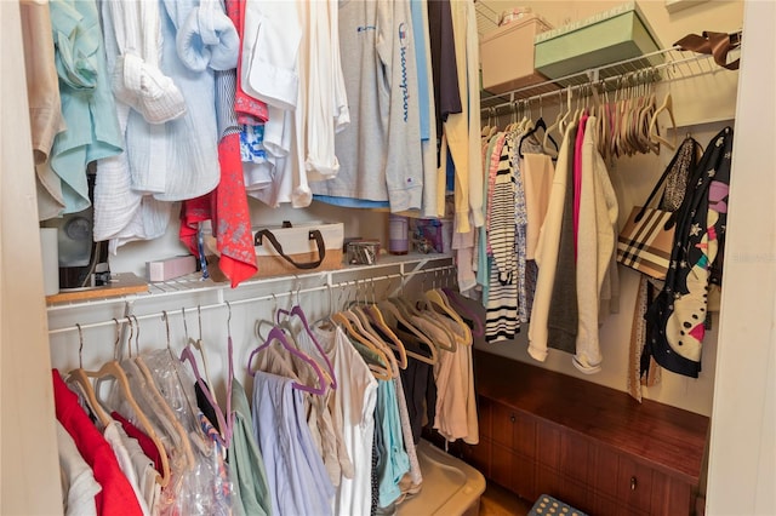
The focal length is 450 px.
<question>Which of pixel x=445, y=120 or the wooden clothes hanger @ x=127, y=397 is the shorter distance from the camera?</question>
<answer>The wooden clothes hanger @ x=127, y=397</answer>
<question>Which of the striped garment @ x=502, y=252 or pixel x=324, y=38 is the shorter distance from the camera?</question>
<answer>Pixel x=324, y=38</answer>
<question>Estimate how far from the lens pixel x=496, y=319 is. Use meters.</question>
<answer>1.49 m</answer>
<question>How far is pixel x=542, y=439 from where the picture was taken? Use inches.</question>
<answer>60 in</answer>
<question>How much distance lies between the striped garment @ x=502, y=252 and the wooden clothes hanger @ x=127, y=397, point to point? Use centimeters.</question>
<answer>109 cm</answer>
